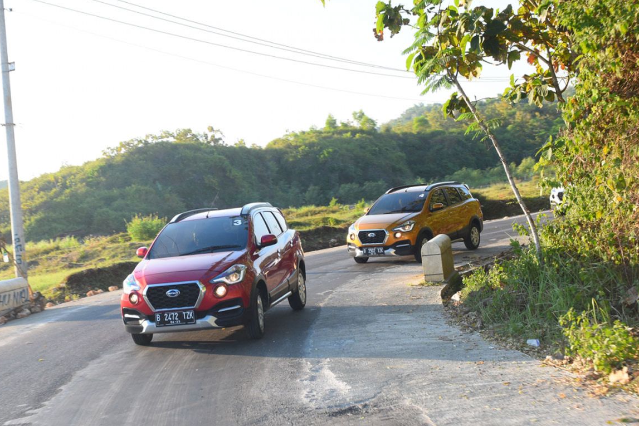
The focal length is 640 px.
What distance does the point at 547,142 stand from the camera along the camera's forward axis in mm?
8933

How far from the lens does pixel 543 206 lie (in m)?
37.0

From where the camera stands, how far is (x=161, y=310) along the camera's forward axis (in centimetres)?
812

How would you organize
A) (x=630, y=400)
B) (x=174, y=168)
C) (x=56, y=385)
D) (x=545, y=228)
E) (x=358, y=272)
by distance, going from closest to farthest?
(x=630, y=400) → (x=56, y=385) → (x=545, y=228) → (x=358, y=272) → (x=174, y=168)

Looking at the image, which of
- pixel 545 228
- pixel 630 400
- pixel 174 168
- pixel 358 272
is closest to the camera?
pixel 630 400

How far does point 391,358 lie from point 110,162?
49.9 meters

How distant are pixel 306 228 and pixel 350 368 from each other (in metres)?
23.0

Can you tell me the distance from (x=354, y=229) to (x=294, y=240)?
5162mm

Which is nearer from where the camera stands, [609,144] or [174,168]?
[609,144]

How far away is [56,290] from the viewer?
17.2m

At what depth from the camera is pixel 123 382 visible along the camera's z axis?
23.3 feet

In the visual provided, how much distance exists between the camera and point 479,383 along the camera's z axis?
612 centimetres

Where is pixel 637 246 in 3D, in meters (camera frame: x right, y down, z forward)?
(3.80, 0.40, 7.68)

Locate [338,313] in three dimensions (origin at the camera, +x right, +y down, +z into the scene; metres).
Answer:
(0.32, 1.63, 10.39)

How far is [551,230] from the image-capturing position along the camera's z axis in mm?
9278

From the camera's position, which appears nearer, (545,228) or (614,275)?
(614,275)

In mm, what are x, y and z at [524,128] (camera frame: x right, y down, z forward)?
(24743, -10152, 77457)

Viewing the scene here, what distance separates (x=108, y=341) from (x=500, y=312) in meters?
5.70

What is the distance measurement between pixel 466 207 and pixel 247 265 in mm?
10618

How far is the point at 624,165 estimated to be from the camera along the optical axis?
7.68 m

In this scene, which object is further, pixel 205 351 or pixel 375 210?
pixel 375 210

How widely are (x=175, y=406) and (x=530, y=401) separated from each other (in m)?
3.22

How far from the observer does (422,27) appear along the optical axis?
10178 mm
